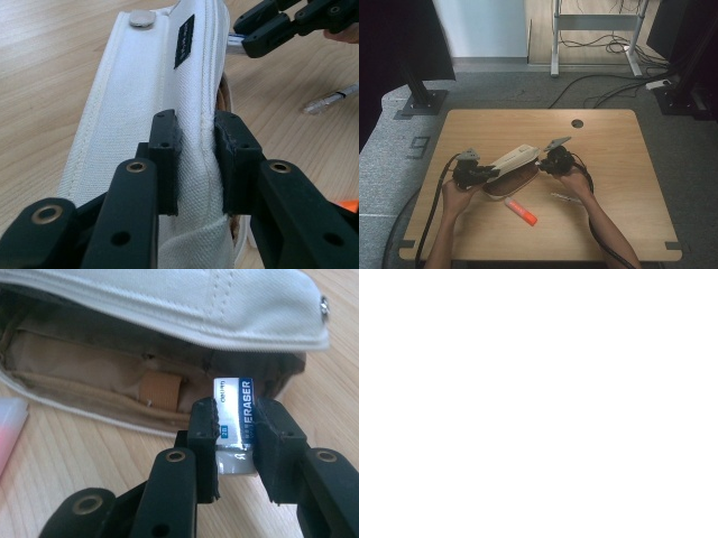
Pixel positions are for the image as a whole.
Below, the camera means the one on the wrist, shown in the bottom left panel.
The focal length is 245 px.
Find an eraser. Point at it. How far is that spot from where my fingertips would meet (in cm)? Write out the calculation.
Where the fingertips would meet: pixel (233, 417), depth ≈ 11.2 cm
Eraser: pixel (235, 420), depth ≈ 8.9 cm
Forward = object depth - fingertip depth = 8.9 - 11.2 = -2.3 cm
Right of the fingertips ≈ -0.1 cm
Down from the fingertips ≈ 0.0 cm
Straight-line distance = sqrt(forward^2 + right^2 + down^2) = sqrt((-2.3)^2 + (-0.1)^2 + 0.0^2) = 2.3 cm
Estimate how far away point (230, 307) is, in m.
0.090
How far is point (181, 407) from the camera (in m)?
0.151
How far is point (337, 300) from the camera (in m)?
0.196
